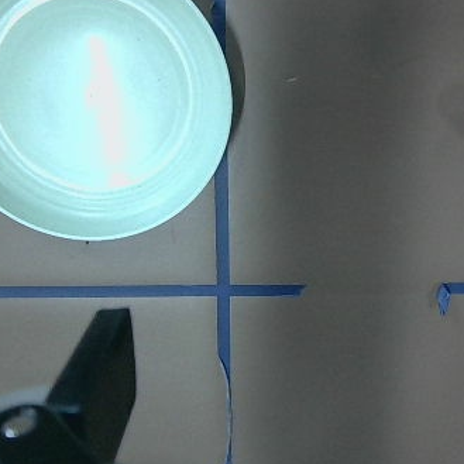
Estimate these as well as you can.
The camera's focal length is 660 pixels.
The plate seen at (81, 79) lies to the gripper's left.
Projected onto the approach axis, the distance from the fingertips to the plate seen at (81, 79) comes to 30.1 cm.
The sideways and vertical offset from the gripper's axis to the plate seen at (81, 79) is 15.6 cm left and 3.4 cm up.
